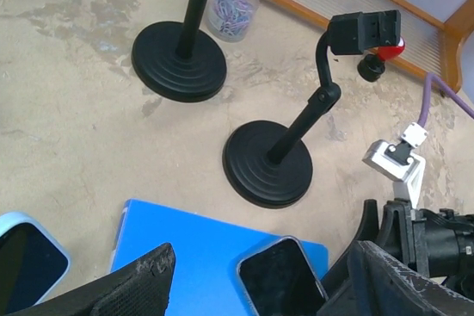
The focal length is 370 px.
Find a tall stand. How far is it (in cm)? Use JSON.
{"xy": [177, 57], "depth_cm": 43.5}
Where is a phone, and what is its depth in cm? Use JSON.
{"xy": [8, 266], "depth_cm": 22.4}
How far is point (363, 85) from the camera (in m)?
0.589
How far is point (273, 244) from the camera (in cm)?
39.7
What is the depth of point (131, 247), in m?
0.332
